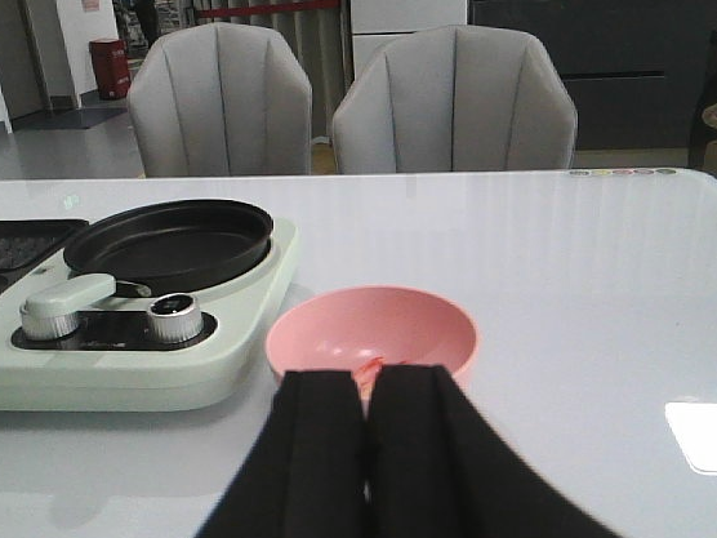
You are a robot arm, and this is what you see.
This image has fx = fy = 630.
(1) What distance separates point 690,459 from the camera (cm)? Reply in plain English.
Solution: It's 37.3 centimeters away.
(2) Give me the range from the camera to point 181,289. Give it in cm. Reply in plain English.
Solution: Point 181,289 sits about 45.6 centimeters away.
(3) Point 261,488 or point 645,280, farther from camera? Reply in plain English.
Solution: Point 645,280, it's more distant.
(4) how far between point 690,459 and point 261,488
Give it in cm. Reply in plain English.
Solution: About 36.5 centimeters, straight-line.
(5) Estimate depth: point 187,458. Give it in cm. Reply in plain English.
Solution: Around 39.2 centimeters.
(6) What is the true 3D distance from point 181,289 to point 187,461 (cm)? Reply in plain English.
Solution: Around 12.3 centimeters, point to point.
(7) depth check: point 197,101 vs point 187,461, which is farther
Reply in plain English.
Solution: Point 197,101, I'd say.
